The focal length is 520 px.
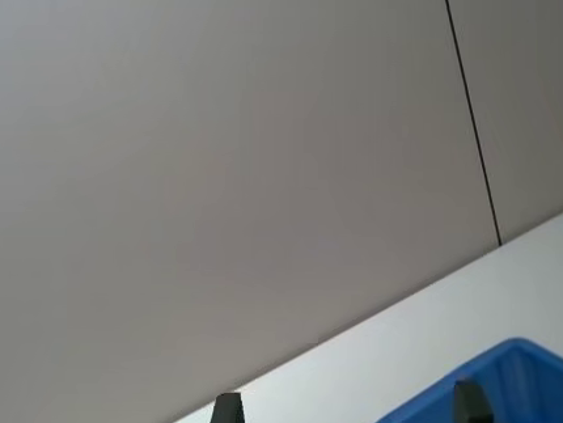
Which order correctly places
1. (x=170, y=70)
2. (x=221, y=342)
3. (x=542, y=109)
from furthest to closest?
(x=542, y=109) → (x=221, y=342) → (x=170, y=70)

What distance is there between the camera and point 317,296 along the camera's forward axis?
1.959 feet

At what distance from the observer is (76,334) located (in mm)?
518

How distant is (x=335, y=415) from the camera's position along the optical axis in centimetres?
48.1

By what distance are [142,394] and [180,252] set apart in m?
0.16

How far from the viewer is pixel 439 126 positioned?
0.60m

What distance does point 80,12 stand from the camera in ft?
1.54

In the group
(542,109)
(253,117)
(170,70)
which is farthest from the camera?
(542,109)

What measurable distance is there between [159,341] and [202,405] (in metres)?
0.09

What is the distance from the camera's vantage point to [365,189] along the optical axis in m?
0.59

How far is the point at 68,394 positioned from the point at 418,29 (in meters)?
0.54

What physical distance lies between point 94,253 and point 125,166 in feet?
0.29

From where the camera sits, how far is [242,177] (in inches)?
21.39

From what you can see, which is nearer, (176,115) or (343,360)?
(176,115)

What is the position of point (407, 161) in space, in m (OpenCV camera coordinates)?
(0.149, -0.058, 0.600)

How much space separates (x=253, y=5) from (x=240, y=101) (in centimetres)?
9.3

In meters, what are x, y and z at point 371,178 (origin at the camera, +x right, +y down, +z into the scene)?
(0.104, -0.037, 0.590)

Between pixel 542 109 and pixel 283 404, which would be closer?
pixel 283 404

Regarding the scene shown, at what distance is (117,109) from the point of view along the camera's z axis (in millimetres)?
494

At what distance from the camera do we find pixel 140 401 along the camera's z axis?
55.1cm

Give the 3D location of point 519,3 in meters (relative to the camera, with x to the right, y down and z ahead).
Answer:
(0.284, -0.249, 0.602)

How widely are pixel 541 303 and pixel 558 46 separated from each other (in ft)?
1.09
